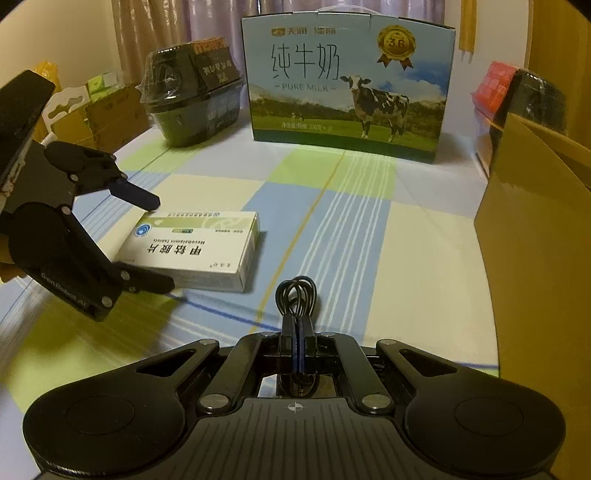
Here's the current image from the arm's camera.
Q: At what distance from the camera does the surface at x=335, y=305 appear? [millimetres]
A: 199mm
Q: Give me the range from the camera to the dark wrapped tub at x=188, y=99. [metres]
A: 0.342m
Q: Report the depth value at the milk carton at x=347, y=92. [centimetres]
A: 31.1cm
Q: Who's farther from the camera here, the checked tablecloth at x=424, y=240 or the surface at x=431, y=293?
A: The checked tablecloth at x=424, y=240
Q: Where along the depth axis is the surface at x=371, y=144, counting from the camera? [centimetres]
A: 35.4cm
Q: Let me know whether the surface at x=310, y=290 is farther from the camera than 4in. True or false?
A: True
